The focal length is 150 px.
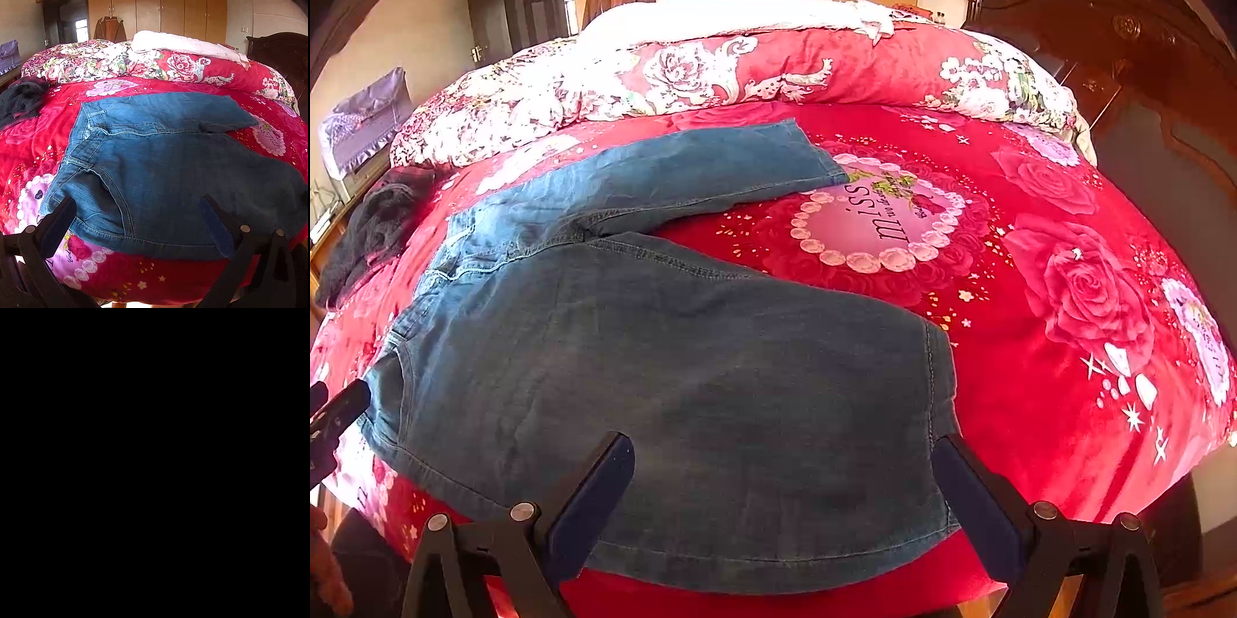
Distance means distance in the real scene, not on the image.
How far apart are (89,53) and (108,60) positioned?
35.0cm

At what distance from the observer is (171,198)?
20.7cm

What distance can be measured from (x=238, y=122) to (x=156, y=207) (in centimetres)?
37.5

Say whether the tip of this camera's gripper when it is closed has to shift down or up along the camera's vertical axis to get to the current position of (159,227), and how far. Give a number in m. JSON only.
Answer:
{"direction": "down", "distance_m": 0.061}

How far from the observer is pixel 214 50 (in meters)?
0.539

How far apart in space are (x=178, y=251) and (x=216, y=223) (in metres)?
0.112

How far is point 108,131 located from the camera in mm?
319

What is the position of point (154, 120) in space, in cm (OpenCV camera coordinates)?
(0.0, -7.7, 33.7)

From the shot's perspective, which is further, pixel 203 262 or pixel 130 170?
pixel 130 170

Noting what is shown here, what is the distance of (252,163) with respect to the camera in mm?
262

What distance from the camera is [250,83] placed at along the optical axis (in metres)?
0.597

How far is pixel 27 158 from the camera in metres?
0.255

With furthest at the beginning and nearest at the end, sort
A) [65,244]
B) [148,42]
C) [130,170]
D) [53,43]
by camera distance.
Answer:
[53,43] → [148,42] → [130,170] → [65,244]

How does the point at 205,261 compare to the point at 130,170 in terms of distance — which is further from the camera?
the point at 130,170

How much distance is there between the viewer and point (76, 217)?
5.98 inches

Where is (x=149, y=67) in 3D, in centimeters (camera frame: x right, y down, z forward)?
(-1.1, -39.7, 58.6)

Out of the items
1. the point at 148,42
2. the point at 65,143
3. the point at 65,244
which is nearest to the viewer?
the point at 65,244

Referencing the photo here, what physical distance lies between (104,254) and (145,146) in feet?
0.677

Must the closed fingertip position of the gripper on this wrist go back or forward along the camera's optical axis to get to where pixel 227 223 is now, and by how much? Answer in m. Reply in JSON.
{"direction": "back", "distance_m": 0.057}

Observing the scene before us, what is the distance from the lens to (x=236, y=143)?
306 mm

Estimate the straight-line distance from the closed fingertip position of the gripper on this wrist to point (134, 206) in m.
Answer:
0.073

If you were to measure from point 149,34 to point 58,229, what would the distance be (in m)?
0.808

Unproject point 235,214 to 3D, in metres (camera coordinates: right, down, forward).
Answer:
(0.125, 0.089, 0.182)

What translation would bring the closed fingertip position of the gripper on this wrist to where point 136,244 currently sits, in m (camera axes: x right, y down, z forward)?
(-0.005, 0.076, 0.026)

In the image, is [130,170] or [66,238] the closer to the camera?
[66,238]

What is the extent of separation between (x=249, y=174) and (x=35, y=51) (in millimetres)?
2979

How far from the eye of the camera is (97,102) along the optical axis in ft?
1.357
